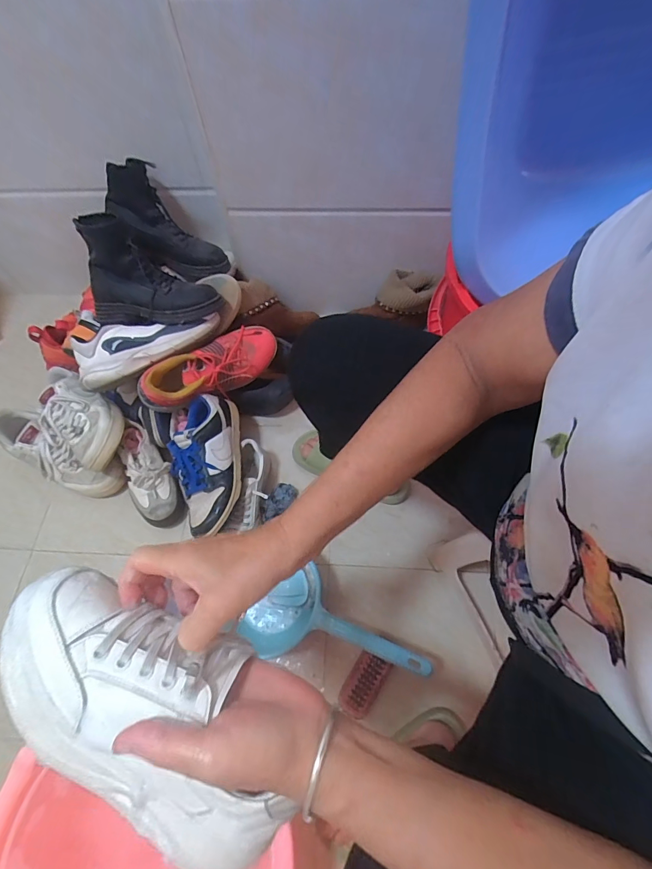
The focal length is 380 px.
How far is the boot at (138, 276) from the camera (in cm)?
70.4
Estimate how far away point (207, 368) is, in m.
0.72
